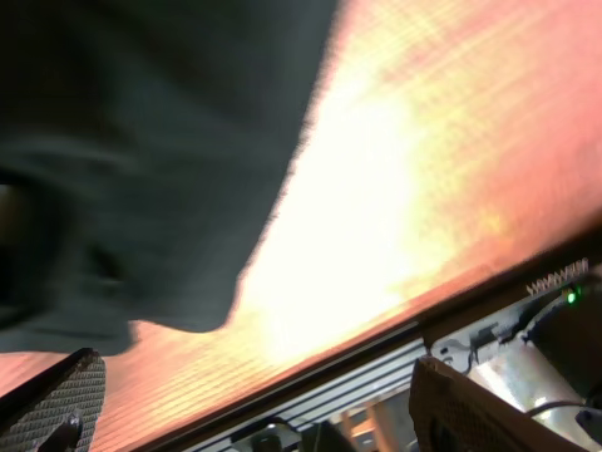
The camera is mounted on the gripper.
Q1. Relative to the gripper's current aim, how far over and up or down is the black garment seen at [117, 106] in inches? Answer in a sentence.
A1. To point right at the black garment, I need to shift 2.1 inches left and 1.8 inches up.

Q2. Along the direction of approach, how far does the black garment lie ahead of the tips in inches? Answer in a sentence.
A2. Depth-wise, along the approach, the black garment lies in front of the fingers by 3.3 inches.

